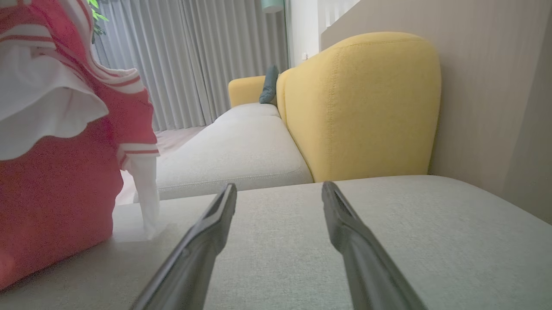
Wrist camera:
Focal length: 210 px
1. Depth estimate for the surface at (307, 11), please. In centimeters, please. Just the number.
189.2
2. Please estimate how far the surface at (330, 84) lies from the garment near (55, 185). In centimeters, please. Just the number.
52.8
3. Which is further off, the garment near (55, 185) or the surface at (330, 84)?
surface at (330, 84)
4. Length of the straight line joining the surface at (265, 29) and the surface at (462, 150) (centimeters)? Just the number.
361.4
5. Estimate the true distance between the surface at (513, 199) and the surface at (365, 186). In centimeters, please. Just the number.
30.9
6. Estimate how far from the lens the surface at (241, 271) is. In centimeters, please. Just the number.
24.5
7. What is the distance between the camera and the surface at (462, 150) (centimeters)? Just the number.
50.1
